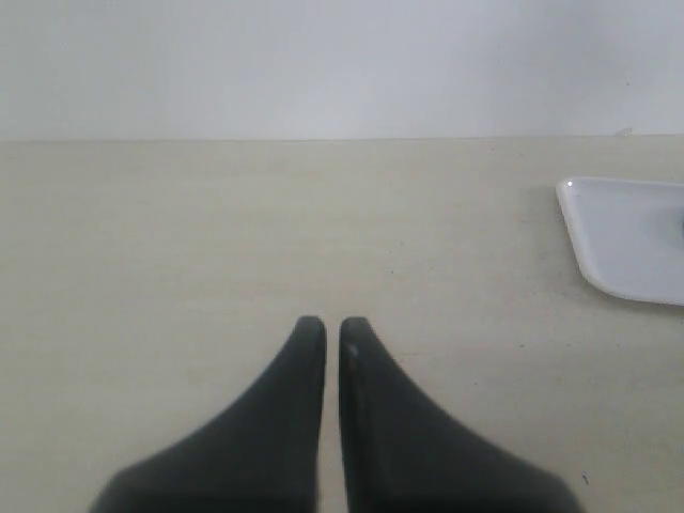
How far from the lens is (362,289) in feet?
1.372

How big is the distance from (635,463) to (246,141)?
528 mm

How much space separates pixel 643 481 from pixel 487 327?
5.10 inches

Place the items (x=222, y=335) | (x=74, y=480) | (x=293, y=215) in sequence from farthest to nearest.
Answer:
(x=293, y=215)
(x=222, y=335)
(x=74, y=480)

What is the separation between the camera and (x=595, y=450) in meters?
0.296

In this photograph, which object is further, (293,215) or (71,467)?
(293,215)

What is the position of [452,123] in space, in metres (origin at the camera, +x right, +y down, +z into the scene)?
(0.137, -0.133, 0.642)

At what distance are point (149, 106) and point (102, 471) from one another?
0.439 m

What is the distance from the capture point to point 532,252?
453 millimetres

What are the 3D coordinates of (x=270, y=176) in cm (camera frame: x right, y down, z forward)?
(-7.7, -6.3, 58.8)

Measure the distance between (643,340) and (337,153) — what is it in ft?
1.255

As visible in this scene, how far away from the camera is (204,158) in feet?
2.065

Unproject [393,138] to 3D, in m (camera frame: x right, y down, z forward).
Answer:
(0.067, -0.117, 0.653)

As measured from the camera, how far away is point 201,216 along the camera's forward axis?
0.520 metres

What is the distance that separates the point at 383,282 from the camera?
1.391ft

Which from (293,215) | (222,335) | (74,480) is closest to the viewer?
(74,480)

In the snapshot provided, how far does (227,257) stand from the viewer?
1.511 ft

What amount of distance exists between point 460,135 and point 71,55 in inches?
17.80

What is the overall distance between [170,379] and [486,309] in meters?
0.229

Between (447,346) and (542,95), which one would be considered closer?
(447,346)

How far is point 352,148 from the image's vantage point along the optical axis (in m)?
0.645

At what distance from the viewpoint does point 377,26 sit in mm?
564

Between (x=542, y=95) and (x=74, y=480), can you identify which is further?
(x=542, y=95)
